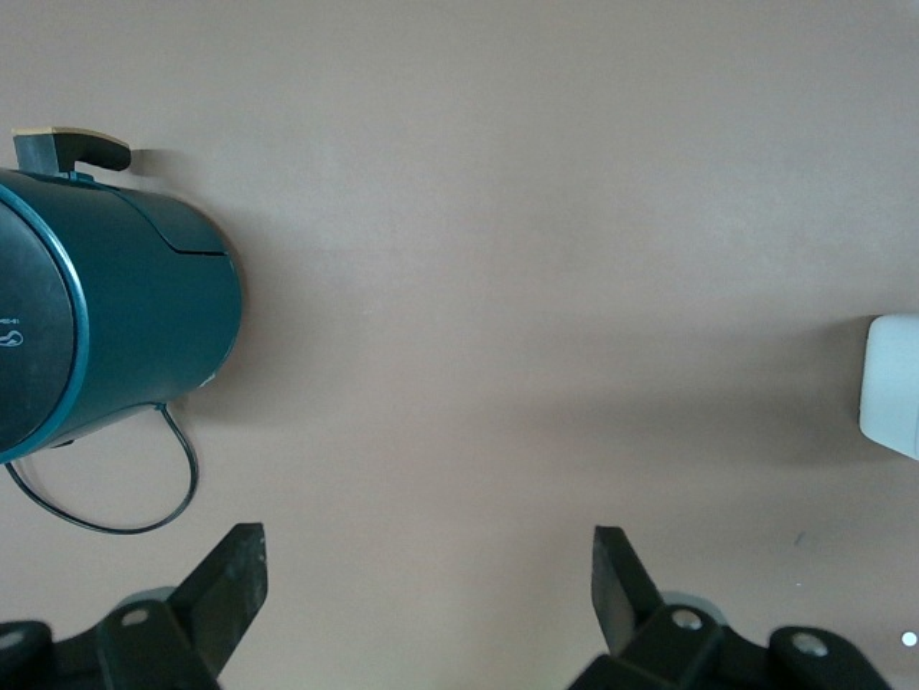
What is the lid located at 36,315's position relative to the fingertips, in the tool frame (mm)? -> The lid located at 36,315 is 276 millimeters to the left, 68 millimeters up and 211 millimeters forward.
